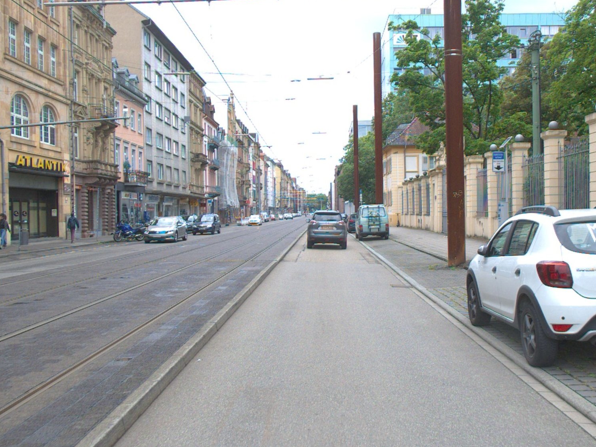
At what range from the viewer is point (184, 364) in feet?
21.3

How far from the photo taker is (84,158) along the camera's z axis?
147ft

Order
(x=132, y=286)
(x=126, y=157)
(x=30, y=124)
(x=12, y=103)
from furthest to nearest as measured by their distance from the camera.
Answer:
(x=126, y=157) → (x=30, y=124) → (x=12, y=103) → (x=132, y=286)

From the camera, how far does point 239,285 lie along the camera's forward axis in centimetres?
1306

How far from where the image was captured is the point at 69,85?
42468 mm

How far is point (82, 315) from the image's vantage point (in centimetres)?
953

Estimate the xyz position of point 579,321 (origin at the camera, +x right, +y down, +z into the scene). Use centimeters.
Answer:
(269, 90, 602)

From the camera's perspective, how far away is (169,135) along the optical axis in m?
70.0

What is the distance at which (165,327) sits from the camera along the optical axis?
8377 mm

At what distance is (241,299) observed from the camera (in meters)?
11.1

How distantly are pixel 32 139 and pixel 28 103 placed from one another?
191cm

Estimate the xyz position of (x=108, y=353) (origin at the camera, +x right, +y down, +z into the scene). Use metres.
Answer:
(-1.94, 1.27, 6.76)

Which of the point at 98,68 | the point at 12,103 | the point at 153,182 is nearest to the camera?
the point at 12,103

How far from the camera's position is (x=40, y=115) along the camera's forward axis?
3821cm

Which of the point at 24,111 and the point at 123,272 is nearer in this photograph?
the point at 123,272

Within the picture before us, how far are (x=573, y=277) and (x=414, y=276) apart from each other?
10354 millimetres

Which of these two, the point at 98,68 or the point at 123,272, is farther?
the point at 98,68

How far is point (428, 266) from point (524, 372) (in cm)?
1281

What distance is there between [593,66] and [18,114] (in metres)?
31.3

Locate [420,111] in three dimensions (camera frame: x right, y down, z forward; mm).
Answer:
(8882, -7763, 46307)

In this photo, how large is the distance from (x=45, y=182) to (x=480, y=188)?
25.4m

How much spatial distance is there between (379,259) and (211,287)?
1140 centimetres

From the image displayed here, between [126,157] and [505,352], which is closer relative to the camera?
[505,352]
